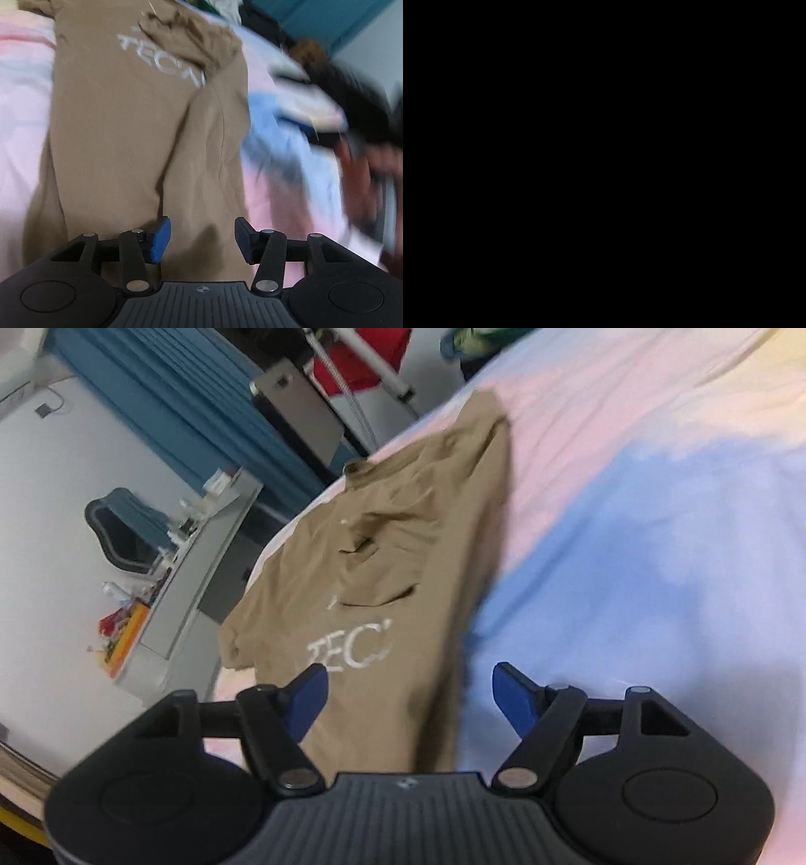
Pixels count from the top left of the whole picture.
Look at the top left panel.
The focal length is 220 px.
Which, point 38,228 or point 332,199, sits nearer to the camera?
point 38,228

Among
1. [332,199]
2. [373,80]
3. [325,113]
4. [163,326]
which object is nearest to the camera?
[163,326]

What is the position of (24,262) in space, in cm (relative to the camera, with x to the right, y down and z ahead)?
(-13.8, 7.5, 11.8)

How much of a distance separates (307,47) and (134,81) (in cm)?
189.0

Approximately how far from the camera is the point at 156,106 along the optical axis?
0.267 m

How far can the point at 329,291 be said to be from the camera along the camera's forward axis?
0.172ft

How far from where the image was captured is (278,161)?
0.393m

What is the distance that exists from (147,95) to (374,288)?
11.22 inches

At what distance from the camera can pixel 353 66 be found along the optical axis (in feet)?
5.377

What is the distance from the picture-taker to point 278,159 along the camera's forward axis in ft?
1.301

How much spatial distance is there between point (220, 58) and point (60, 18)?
326 millimetres

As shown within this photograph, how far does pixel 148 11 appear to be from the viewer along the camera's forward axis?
1.341 feet

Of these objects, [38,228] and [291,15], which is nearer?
[38,228]

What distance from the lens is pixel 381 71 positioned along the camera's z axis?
53.56 inches

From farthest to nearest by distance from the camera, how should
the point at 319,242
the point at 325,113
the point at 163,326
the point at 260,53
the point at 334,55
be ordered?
1. the point at 334,55
2. the point at 325,113
3. the point at 260,53
4. the point at 319,242
5. the point at 163,326

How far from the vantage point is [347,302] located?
4.6 centimetres

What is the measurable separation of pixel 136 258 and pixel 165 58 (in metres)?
0.338

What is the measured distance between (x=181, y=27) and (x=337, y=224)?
552 mm

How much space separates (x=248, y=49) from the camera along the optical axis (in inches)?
24.50

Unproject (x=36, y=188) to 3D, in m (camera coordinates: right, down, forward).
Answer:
(-0.143, 0.020, 0.152)

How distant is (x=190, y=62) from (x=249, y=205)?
27.7 cm

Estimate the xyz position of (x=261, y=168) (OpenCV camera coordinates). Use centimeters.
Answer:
(9.7, 0.7, 35.2)

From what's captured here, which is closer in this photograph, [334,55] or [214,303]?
[214,303]
